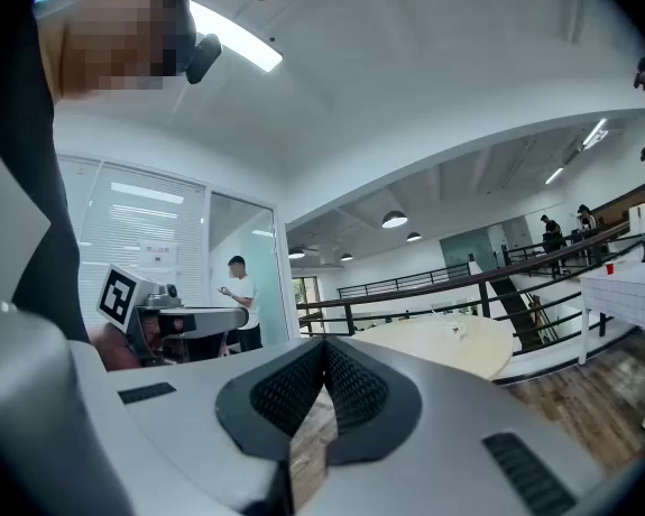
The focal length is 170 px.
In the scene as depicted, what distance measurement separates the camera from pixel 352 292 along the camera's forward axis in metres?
8.69

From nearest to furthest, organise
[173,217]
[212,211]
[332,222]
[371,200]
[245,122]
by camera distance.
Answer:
[173,217] → [212,211] → [245,122] → [371,200] → [332,222]

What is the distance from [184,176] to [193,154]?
38.0 centimetres

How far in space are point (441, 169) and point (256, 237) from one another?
5.18m

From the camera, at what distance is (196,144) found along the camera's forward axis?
4.904 ft

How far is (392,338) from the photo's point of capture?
40.57 inches

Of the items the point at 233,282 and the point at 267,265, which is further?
the point at 267,265

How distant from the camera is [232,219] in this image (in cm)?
182.4

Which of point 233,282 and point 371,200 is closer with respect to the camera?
point 233,282

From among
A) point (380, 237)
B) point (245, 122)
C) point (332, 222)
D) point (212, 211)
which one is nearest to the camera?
point (212, 211)

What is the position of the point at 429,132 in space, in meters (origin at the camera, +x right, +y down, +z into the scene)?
(1.115, -1.299, 1.317)

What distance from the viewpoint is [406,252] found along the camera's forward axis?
712.0 centimetres

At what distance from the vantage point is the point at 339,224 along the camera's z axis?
21.369 feet

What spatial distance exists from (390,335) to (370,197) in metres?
4.72

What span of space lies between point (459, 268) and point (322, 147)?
7.15 m

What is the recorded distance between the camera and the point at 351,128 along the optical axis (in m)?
1.91

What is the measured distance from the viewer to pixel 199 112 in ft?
4.82

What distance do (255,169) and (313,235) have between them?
14.347ft

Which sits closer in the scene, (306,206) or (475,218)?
(306,206)

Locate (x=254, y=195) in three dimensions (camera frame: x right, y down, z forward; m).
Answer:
(-0.912, -0.818, 2.063)

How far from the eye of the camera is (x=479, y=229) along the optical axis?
530.1 cm

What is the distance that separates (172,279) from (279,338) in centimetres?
144.2

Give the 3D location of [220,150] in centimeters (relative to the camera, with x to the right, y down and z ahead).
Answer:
(-132.6, -136.2, 174.5)
